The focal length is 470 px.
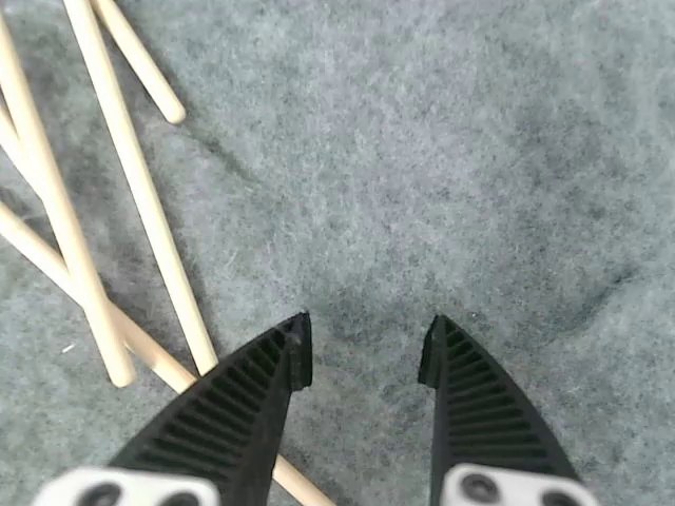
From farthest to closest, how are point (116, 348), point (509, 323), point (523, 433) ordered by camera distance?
1. point (509, 323)
2. point (116, 348)
3. point (523, 433)

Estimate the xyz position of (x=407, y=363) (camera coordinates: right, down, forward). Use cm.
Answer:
(1.8, 3.4, 14.5)

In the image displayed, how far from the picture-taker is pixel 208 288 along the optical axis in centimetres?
13.6

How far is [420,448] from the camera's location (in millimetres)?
146

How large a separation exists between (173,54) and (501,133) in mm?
100

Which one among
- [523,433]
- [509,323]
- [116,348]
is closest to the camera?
[523,433]

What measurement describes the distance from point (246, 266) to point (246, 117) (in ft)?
0.141

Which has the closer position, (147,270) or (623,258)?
(147,270)

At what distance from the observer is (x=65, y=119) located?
129mm

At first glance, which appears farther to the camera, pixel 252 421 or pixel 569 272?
pixel 569 272

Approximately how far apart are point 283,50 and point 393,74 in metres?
0.034

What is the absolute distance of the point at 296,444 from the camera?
0.461ft

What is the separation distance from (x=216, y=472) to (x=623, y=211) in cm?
14.5

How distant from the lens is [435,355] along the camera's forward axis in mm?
113

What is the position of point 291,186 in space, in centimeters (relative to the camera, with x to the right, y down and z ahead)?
(-1.6, -2.0, 14.0)

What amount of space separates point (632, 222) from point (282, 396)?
127 mm

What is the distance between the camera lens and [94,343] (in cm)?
13.2

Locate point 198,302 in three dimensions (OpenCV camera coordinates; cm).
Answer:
(-4.2, 1.4, 13.6)

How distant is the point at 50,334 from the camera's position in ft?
0.428

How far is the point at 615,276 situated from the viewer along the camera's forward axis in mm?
156

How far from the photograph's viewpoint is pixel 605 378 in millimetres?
155

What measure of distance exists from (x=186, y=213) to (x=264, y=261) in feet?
0.084

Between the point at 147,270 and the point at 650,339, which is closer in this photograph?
the point at 147,270
